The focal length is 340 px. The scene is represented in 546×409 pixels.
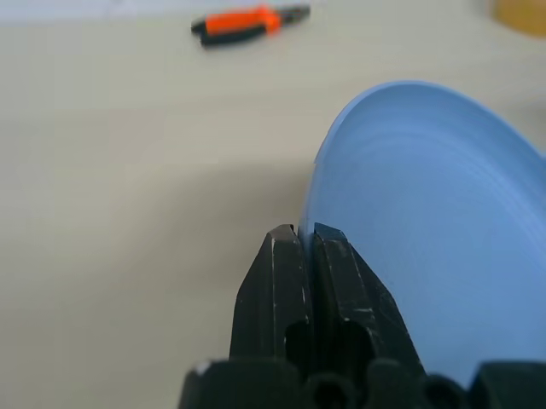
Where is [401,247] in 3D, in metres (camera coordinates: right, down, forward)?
(0.053, 0.016, 0.137)

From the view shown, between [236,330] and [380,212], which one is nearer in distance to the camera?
[236,330]

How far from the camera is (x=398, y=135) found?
0.165 meters

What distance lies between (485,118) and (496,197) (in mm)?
44

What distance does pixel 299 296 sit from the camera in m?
0.067

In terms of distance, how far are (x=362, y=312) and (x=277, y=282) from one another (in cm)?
1.8

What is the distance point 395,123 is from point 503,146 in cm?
7.2

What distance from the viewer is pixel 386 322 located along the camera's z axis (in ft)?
0.208

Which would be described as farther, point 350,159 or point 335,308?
point 350,159

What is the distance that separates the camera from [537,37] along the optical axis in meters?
0.444

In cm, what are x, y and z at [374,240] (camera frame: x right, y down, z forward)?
(4.0, 1.3, 13.2)

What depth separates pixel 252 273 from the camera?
75 mm

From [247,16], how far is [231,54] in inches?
2.17

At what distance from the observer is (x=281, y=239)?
8.2 centimetres

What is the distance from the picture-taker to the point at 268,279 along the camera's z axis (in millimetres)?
71

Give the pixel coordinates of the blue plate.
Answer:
(443, 239)

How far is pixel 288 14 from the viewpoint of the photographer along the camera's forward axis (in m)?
0.396

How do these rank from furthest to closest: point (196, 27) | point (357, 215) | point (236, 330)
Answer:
point (196, 27)
point (357, 215)
point (236, 330)
